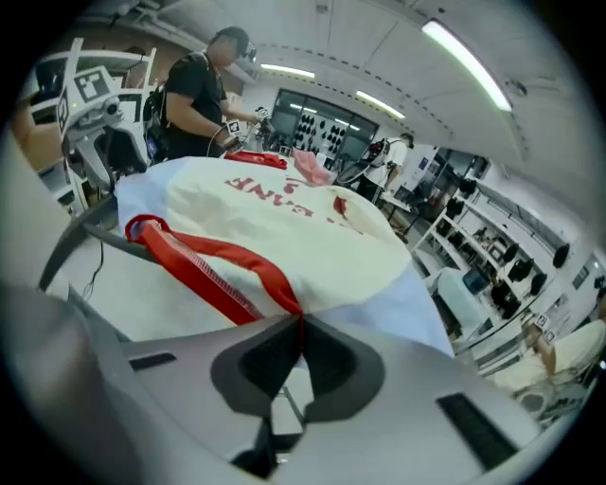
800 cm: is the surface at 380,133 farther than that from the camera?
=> No.
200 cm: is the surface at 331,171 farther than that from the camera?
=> Yes.
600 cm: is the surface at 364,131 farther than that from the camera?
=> No.
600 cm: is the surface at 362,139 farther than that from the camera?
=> No.
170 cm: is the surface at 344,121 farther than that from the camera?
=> Yes.
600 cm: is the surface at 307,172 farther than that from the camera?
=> No.
